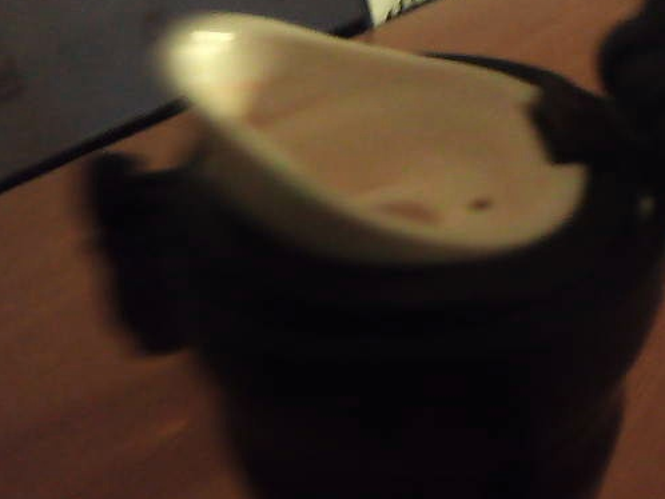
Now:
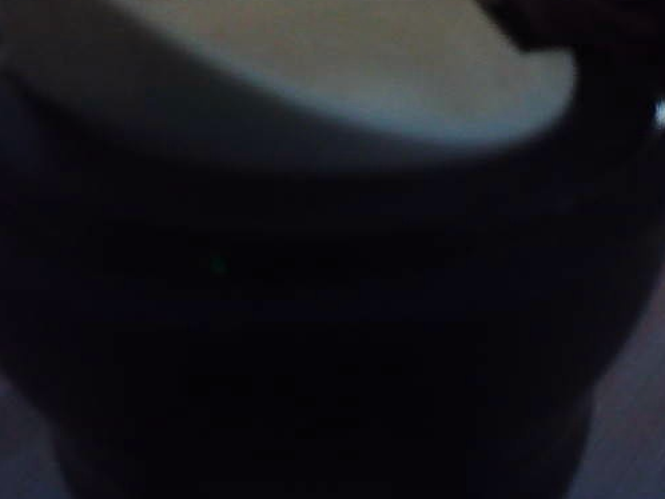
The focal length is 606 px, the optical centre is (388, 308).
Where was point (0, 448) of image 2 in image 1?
[166, 497]
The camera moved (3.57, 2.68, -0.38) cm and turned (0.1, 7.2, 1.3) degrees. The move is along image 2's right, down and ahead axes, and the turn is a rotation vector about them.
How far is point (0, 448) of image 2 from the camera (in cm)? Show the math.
Match in image 1: (166, 497)
Lens distortion: small
Without the rotation = (166, 497) rotated by (-0.1, -7.2, -1.3) degrees = (80, 515)
Disparity in x = 80 - 0 = 80 px
Pixels from centre = 80 - 388 = -308 px
Depth = (focal length * move right - pixels from centre * move ahead) / disparity = (606 * 3.57 - (-308) * (-0.38)) / 80 = (2163.42 - 117.04) / 80 = 2046.38 / 80 = 25.6 cm
